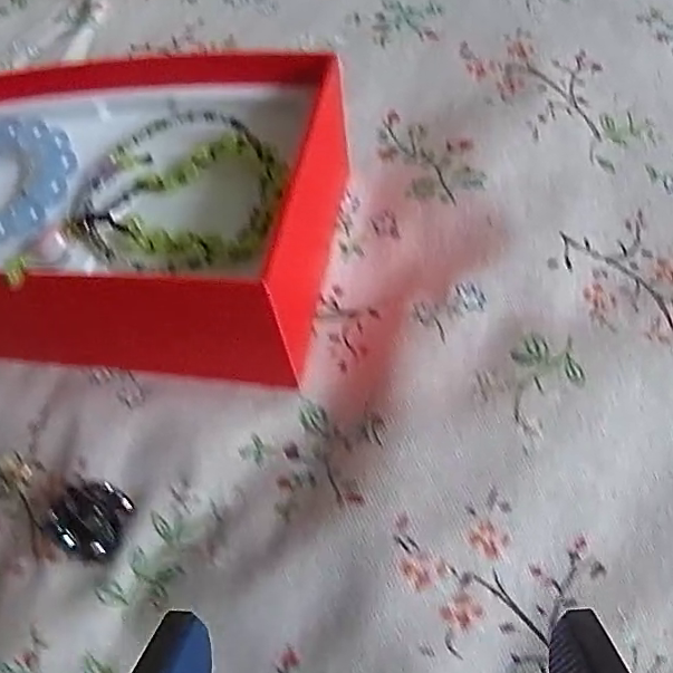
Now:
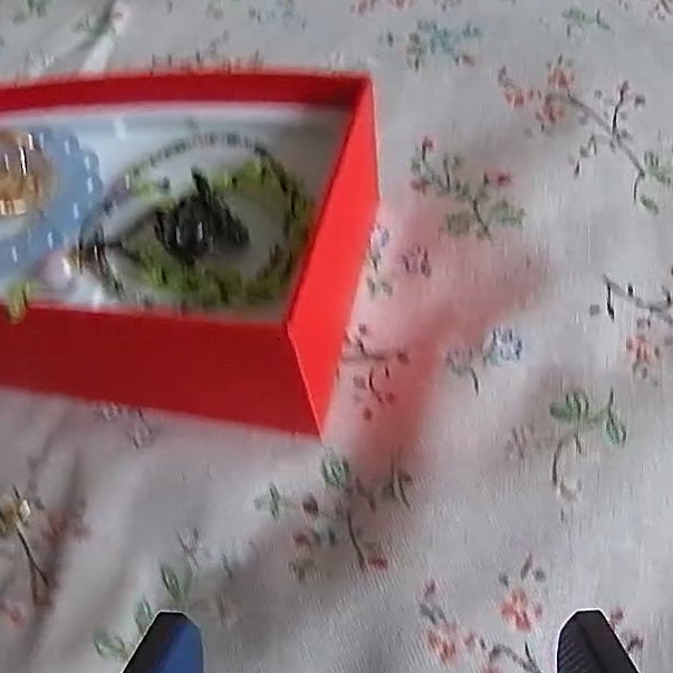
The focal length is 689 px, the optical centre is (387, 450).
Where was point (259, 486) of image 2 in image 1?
[243, 435]
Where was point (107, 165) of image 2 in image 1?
[89, 146]
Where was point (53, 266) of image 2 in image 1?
[47, 239]
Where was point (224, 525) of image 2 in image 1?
[212, 472]
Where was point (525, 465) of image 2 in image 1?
[488, 407]
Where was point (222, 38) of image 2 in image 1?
[197, 23]
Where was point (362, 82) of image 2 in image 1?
[329, 58]
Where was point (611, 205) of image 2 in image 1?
[568, 166]
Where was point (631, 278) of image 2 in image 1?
[587, 233]
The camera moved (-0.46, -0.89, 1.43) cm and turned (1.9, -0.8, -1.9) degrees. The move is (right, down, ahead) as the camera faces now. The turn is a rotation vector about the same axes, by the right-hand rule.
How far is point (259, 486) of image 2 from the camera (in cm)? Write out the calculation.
Match in image 1: (243, 435)
Lens distortion: small
Corrected for the turn = (243, 435) rotated by (-1.9, 0.8, 1.9) degrees = (253, 453)
Parallax in y = 453 - 486 = -33 px
Pixels from centre = 453 - 450 = 3 px
Depth = (focal length × move down - pixels from centre × move ahead) / parallax = (689 × (-0.89) - 3 × 1.43) / (-33) = (-613.21 - 4.29) / (-33) = -617.5 / (-33) = 18.7 cm
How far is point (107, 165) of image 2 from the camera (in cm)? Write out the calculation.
Match in image 1: (89, 146)
Lens distortion: too large to triangulate
Estimated depth ≈ 19.5 cm
